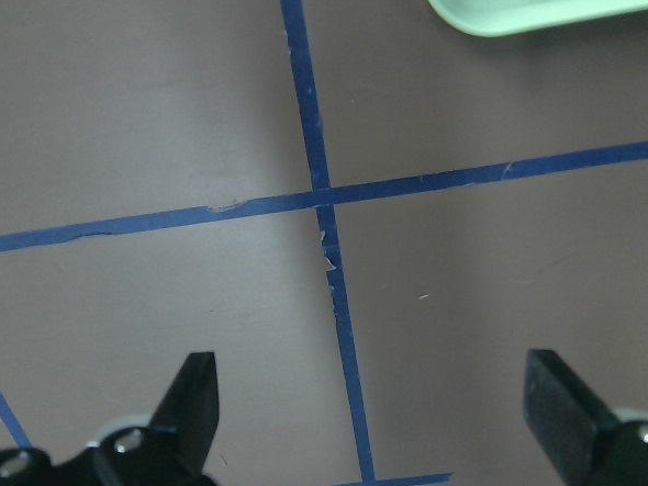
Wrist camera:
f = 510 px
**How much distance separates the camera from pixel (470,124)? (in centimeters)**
Approximately 26.2 cm.

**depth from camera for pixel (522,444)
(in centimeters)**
Close to 36.9 cm.

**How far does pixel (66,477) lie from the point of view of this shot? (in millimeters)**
It's roughly 98 mm from the lens.

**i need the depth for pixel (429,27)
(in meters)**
It's roughly 0.241 m from the lens.

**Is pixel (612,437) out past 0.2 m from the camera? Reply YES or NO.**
NO

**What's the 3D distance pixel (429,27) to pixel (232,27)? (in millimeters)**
Best guess: 93 mm.

